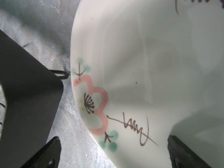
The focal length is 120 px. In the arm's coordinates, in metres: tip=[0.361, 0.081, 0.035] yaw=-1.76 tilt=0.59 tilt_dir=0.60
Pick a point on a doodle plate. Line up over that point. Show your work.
Doodle plate: pixel (176, 55)
Going straight down, the gripper lands at: (120, 131)
Error right in the image ≈ 0.045 m
Error up in the image ≈ 0.066 m
Image right, in the arm's axes = (cos(yaw), sin(yaw)) = (cos(-1.76), sin(-1.76)) = (-0.188, -0.982)
Image up, in the arm's axes = (-sin(yaw), cos(yaw)) = (0.982, -0.188)
Move = error right * image right + error up * image up = 0.045 * (-0.188, -0.982) + 0.066 * (0.982, -0.188) = (0.056, -0.057) m
Target = tip + move = (0.361, 0.081) + (0.056, -0.057) = (0.417, 0.024) m
Distance to move = sqrt(0.056^2 + (-0.057)^2) = 0.080 m
Already lined up (within 0.02 m)? 0.080 >= 0.02, so no
